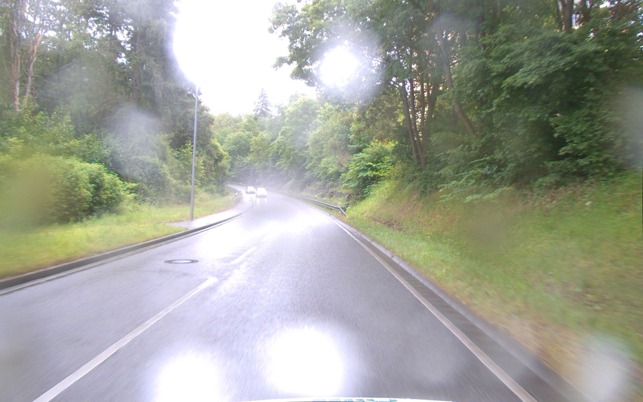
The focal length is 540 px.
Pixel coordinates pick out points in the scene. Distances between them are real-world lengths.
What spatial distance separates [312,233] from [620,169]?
11476 millimetres

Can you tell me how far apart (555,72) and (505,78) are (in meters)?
1.79

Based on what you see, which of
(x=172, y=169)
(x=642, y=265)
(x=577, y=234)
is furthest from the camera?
(x=172, y=169)

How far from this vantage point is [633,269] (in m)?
9.04

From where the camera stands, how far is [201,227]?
919 inches

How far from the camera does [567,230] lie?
41.9 ft

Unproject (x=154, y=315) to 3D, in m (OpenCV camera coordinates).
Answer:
(-2.21, 1.44, 6.96)

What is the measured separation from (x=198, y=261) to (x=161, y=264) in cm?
88

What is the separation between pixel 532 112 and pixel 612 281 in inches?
303

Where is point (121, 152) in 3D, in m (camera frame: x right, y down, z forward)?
(-14.62, -3.03, 38.41)

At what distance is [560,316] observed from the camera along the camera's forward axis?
6.30 m

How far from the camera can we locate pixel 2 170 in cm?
1850

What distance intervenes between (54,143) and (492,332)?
111ft

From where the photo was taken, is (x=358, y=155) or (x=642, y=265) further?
(x=358, y=155)

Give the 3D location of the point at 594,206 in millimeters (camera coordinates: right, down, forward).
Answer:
(6580, 197, 13290)

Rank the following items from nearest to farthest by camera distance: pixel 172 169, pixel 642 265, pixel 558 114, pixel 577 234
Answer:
pixel 642 265 < pixel 577 234 < pixel 558 114 < pixel 172 169

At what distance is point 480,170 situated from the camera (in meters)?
18.2

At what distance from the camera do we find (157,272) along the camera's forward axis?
10.7m

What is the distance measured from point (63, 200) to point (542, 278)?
1901 centimetres

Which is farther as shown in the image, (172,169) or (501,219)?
(172,169)

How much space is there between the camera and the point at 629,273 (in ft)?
29.2

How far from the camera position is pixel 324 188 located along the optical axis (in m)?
71.8

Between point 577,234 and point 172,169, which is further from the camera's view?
point 172,169
